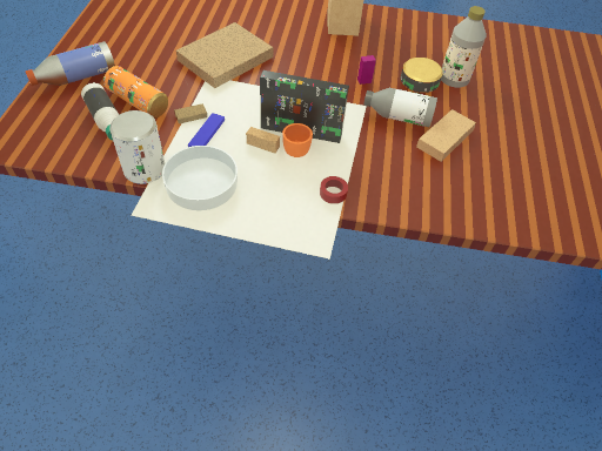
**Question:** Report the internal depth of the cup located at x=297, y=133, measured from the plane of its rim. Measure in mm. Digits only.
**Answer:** 37

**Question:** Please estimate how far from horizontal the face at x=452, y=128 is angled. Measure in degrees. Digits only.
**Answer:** 0

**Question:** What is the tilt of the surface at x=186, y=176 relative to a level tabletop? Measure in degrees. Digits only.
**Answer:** 0

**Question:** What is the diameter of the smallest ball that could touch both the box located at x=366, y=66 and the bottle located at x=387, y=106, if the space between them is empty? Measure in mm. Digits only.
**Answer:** 66

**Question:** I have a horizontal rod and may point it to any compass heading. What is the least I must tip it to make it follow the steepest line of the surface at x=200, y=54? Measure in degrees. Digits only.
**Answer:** 0

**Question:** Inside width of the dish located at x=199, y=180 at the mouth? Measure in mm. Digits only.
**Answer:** 124

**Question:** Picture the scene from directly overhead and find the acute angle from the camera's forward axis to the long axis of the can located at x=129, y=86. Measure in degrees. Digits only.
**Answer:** 56

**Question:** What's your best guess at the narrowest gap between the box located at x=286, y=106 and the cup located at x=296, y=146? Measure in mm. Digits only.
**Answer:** 8

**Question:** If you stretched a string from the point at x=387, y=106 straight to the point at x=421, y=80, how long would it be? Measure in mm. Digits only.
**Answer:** 129

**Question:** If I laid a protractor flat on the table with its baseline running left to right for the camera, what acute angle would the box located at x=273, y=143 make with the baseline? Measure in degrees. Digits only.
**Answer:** 23

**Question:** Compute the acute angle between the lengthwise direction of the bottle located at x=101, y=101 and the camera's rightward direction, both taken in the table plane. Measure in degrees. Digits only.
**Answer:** 59

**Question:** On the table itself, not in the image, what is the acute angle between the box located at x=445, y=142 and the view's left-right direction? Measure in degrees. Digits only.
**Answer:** 48

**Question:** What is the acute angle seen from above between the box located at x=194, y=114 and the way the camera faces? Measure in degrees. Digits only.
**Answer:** 63

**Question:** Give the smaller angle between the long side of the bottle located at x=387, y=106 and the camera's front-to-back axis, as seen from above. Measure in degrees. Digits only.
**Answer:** 78

